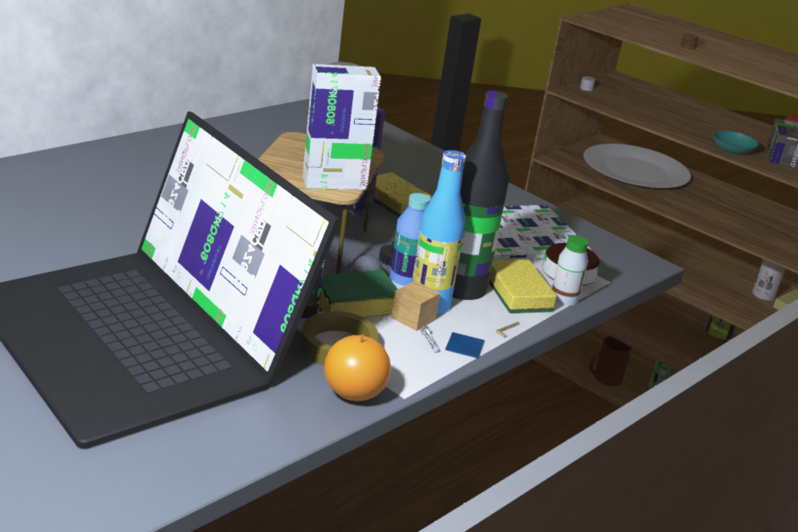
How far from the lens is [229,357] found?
49.46 inches

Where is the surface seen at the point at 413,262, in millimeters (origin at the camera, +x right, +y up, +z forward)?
(21, 5, 1471)

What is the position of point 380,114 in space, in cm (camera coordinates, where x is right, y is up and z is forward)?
(-3.0, 24.0, 160.7)

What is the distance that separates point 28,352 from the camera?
1.212 m

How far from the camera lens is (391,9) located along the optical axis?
14.747 feet

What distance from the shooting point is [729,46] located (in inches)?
90.78

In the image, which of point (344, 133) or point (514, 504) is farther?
point (344, 133)

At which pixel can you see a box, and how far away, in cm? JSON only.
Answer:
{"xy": [340, 126], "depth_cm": 138.8}

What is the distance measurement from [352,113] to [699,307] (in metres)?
1.237

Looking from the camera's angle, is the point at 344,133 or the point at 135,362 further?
the point at 344,133

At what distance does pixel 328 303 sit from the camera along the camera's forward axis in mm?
1370

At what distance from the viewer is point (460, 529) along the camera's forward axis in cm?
72.9

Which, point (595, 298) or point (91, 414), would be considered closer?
point (91, 414)

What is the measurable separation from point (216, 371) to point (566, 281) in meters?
0.542

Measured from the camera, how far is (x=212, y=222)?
1333 millimetres

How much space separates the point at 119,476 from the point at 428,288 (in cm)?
51.3

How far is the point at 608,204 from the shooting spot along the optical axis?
2757mm

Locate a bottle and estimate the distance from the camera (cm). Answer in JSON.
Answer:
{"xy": [407, 239], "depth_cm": 145.6}

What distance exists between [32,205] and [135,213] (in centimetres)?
15.4
